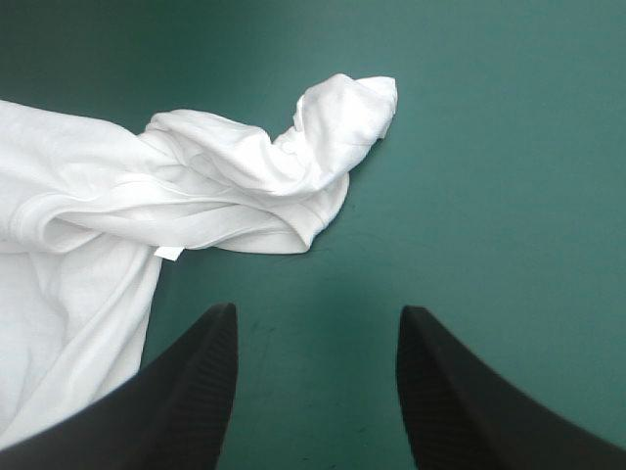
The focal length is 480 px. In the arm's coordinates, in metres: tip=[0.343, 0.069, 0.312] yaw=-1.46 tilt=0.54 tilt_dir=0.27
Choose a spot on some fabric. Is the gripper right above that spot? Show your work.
Fabric: at (96, 195)
Where the gripper would land: (342, 311)
Gap right in the picture: about -0.184 m
Gap up in the picture: about 0.083 m
Picture right, in the arm's axes = (cos(yaw), sin(yaw)) = (cos(-1.46), sin(-1.46)) = (0.111, -0.994)
Picture up, in the arm's axes = (-sin(yaw), cos(yaw)) = (0.994, 0.111)
Move = gap right * picture right + gap up * picture up = -0.184 * (0.111, -0.994) + 0.083 * (0.994, 0.111) = (0.062, 0.192) m
Target = tip + move = (0.343, 0.069) + (0.062, 0.192) = (0.405, 0.261) m
Length of the move = sqrt(0.062^2 + 0.192^2) = 0.202 m
Lined up (within 0.02 m)? 0.202 >= 0.02, so no
